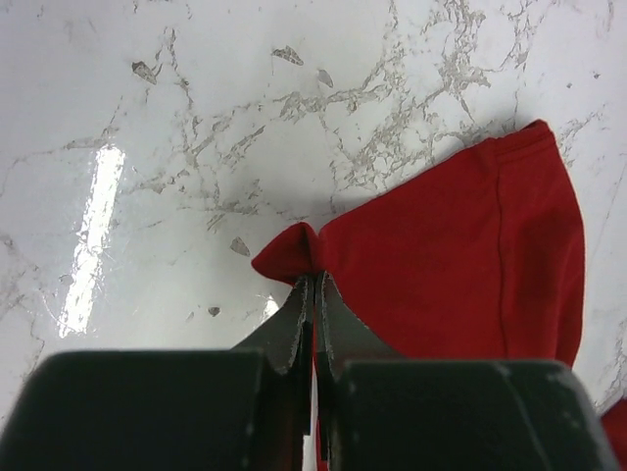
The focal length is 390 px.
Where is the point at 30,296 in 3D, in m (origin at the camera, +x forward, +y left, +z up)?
(0.159, 0.121, -0.025)

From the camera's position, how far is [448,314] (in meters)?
0.227

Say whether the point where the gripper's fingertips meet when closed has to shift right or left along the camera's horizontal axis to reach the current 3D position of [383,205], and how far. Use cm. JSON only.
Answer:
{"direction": "right", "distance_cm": 3.5}

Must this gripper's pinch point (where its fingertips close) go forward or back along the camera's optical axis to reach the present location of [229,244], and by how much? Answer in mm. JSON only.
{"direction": "forward", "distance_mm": 32}

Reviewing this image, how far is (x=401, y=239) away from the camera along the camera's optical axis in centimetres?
20.6

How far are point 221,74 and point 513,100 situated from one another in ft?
0.533

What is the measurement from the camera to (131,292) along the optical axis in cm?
17.2

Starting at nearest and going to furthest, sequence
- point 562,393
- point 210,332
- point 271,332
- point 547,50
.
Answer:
1. point 562,393
2. point 271,332
3. point 210,332
4. point 547,50

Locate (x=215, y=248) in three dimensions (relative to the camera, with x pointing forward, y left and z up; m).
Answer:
(0.180, 0.049, -0.006)

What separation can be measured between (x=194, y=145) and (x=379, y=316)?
12.9 cm

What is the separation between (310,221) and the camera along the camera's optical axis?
0.630ft

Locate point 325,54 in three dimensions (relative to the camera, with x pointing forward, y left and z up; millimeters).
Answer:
(179, -3, 86)

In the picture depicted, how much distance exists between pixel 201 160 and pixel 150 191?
2.6 cm

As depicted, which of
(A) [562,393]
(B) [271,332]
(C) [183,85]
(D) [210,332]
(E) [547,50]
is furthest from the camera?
(E) [547,50]

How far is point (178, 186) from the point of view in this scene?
0.170 meters

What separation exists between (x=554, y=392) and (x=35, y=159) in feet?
0.602

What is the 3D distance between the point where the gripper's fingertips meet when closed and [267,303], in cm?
5.2

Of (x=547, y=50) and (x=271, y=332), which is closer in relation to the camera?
(x=271, y=332)

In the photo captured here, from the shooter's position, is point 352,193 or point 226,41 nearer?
point 226,41

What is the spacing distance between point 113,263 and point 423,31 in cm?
18.6

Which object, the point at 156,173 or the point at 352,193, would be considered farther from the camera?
the point at 352,193

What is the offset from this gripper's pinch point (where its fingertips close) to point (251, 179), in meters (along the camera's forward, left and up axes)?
(0.030, 0.030, 0.046)

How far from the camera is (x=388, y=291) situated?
8.25 inches

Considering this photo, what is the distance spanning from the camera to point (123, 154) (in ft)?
0.526

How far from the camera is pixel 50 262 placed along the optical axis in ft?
0.522

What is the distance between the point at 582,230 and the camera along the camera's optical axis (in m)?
0.231

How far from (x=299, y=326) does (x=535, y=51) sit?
219 mm
